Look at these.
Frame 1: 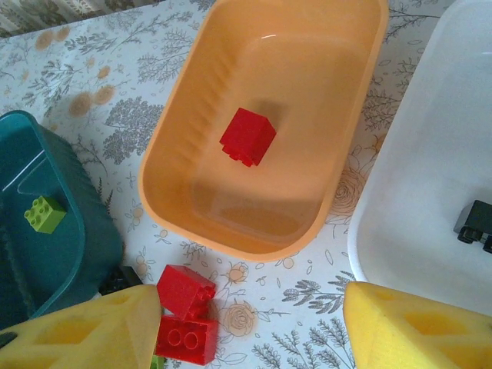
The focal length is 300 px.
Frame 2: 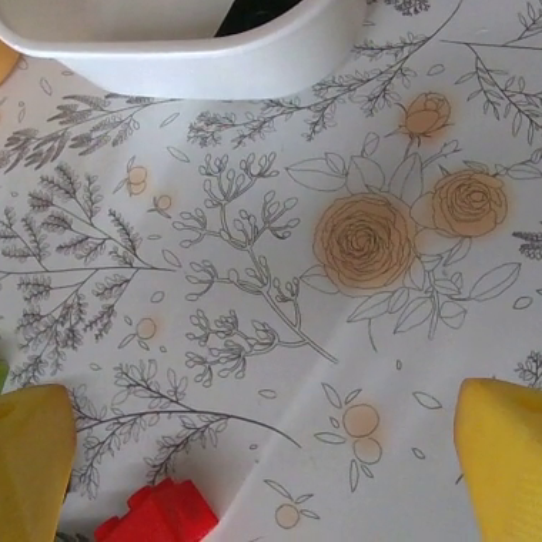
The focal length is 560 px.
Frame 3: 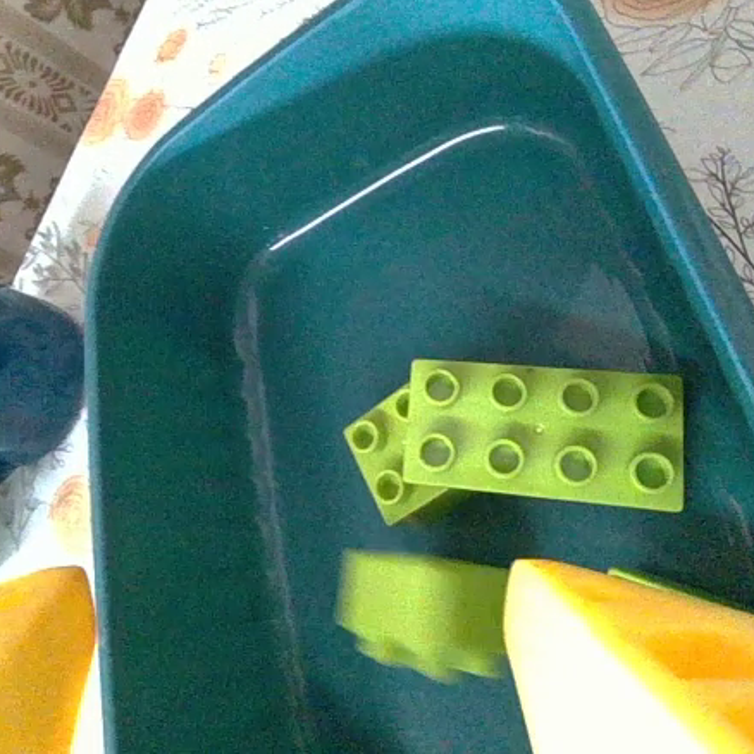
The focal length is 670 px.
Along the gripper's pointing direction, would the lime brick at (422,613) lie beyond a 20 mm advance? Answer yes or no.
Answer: Yes
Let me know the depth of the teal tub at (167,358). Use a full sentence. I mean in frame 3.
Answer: The distance from the camera to the teal tub at (167,358) is 226 mm.
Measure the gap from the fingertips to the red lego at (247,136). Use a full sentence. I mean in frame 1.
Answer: The red lego at (247,136) lies roughly 190 mm from the fingertips.
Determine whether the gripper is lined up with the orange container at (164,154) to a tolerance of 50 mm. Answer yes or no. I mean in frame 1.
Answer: No
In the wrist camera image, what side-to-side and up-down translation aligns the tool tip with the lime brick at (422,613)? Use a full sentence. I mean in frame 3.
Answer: Lining up the fingers on the lime brick at (422,613) means moving them 29 mm right and 51 mm down.
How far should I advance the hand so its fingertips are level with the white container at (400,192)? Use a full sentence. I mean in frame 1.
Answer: For the fingertips to be even with the white container at (400,192), the arm must advance 146 mm.
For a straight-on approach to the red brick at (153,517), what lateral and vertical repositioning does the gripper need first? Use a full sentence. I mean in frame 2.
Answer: Getting the TCP in line with the red brick at (153,517) takes 36 mm left and 102 mm down.
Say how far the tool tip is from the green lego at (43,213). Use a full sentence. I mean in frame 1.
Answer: The straight-line distance between the gripper tips and the green lego at (43,213) is 339 mm.
